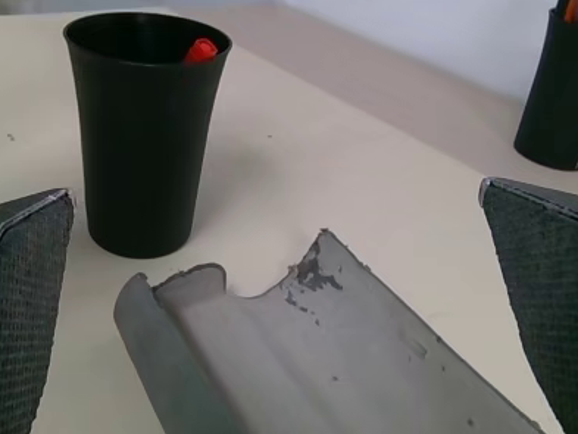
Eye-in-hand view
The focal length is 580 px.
- deeper of pixel (541, 165) and pixel (163, 231): pixel (541, 165)
- depth separation pixel (216, 414) to pixel (419, 414): 4.9 centimetres
- distance camera to pixel (512, 196): 9.7 centimetres
- sensor-to-pixel (381, 418) distance: 25.1 centimetres
